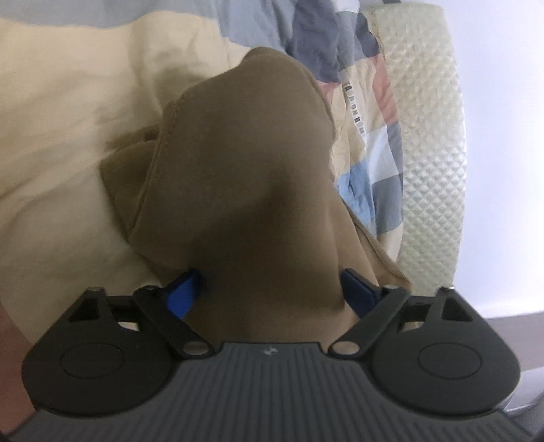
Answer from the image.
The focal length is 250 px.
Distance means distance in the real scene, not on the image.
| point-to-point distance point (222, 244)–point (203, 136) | 5 centimeters |
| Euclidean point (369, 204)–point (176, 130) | 67 centimeters |
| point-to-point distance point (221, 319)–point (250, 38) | 31 centimeters |
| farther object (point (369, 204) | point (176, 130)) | point (369, 204) |
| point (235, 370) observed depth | 5 centimeters |
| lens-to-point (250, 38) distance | 26 centimeters |
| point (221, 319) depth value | 12 centimeters |
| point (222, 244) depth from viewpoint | 12 centimeters |
